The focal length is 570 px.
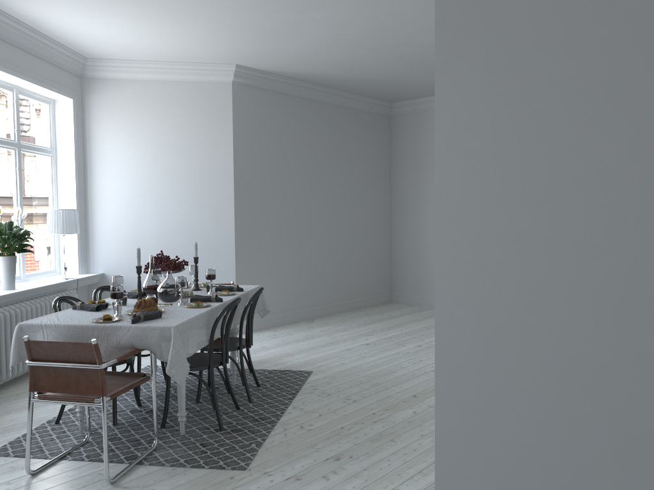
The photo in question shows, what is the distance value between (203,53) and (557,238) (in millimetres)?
5809

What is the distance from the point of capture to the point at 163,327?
3.42 metres

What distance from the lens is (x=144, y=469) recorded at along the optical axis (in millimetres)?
3362

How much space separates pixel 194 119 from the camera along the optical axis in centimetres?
695

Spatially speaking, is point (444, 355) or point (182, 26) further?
point (182, 26)

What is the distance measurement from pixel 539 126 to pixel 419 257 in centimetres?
799

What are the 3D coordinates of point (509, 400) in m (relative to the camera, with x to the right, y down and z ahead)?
(0.47, 0.40, 1.47)

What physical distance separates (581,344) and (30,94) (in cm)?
637

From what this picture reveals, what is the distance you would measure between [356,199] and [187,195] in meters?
2.92

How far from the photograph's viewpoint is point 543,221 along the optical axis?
139cm

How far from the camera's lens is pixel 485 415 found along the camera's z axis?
1.51 m

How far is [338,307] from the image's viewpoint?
28.3 feet

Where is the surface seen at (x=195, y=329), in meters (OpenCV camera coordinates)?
(-0.86, 0.56, 3.73)

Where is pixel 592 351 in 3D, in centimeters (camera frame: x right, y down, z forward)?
(62, 25, 133)

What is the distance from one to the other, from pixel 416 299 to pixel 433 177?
2015mm

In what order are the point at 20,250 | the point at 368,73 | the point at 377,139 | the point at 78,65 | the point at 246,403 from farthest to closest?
the point at 377,139 → the point at 368,73 → the point at 78,65 → the point at 20,250 → the point at 246,403

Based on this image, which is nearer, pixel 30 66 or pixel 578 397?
pixel 578 397

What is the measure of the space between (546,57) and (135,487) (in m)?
2.99

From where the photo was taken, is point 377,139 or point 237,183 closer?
point 237,183

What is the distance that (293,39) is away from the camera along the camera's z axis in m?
5.93

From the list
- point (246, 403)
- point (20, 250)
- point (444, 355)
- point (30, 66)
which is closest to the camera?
point (444, 355)

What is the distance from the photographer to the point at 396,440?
3.76m

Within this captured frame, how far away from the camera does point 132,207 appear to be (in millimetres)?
6865
